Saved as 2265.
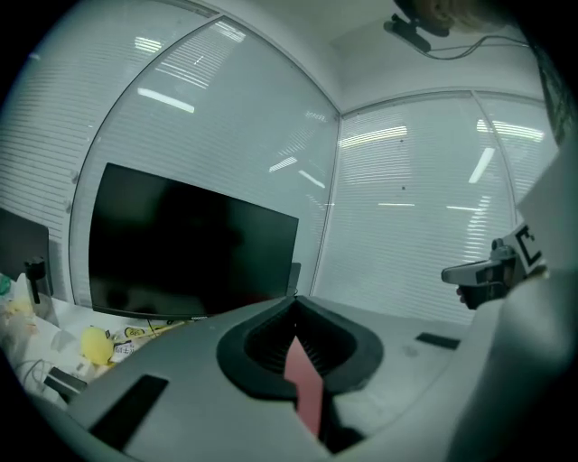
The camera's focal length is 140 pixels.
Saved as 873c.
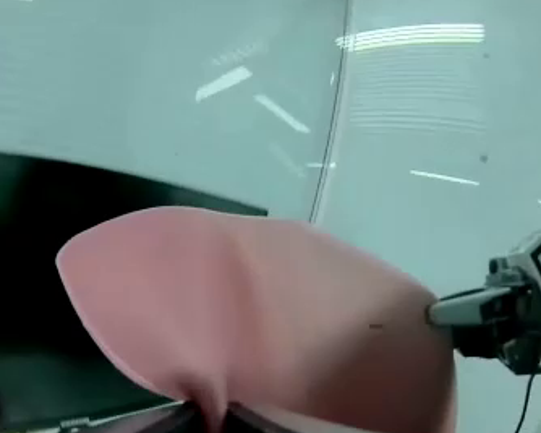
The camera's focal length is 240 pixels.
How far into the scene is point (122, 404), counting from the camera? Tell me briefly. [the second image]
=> Relative to the camera, point (122, 404) sits at a depth of 10in.
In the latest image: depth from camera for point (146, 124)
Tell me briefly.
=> Point (146, 124) has a depth from the camera of 17in.
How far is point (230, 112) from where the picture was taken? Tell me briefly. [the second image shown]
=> The camera sees point (230, 112) at a depth of 23in.
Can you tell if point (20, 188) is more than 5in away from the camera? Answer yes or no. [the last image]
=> yes
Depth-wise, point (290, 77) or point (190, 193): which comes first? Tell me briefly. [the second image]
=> For point (290, 77) versus point (190, 193), closer to the camera is point (190, 193).
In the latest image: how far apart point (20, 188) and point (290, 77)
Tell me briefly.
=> From point (20, 188) to point (290, 77) it is 29in.
